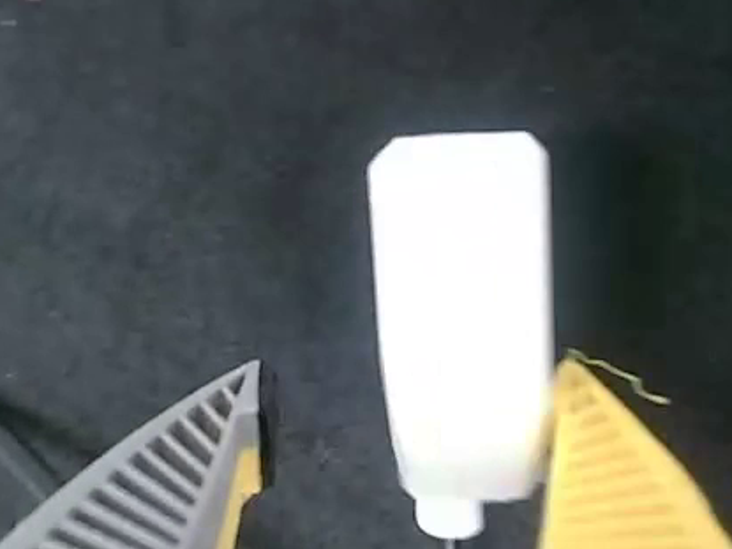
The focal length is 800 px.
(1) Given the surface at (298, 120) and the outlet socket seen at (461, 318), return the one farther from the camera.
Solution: The surface at (298, 120).
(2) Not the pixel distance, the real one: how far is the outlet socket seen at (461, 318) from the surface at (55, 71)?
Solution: 0.092m.
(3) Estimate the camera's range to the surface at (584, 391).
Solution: 0.114m.
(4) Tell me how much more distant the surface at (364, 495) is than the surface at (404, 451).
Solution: 0.032m.
